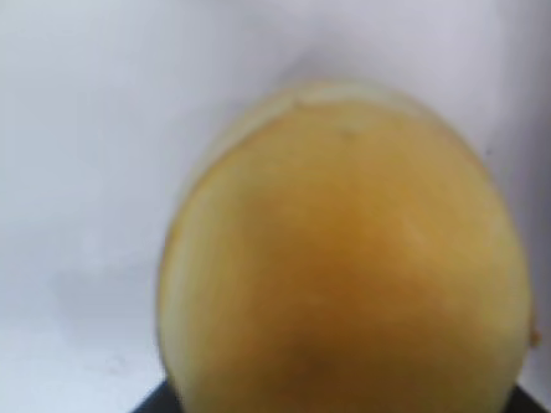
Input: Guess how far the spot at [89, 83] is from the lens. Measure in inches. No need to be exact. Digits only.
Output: 4
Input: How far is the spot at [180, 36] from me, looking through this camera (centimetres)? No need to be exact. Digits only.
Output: 11
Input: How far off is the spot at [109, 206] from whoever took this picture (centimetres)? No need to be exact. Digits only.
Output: 13
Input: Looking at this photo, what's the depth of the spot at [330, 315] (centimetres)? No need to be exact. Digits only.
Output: 7
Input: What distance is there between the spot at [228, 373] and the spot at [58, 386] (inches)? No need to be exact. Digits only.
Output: 3
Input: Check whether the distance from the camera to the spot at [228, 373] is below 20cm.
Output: yes
